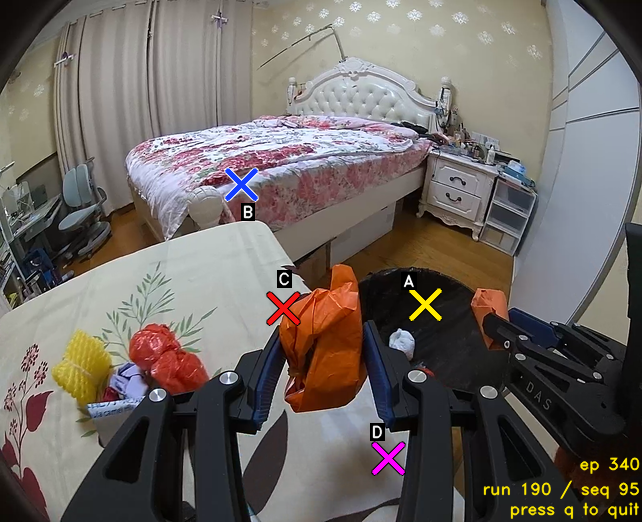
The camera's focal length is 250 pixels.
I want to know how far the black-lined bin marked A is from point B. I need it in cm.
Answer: Roughly 56.8 cm.
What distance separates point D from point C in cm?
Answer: Roughly 17.7 cm.
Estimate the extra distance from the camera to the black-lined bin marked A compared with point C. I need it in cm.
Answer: Roughly 17.1 cm.
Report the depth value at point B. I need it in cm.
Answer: Roughly 64.8 cm.
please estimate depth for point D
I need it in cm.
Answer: Roughly 14.0 cm.
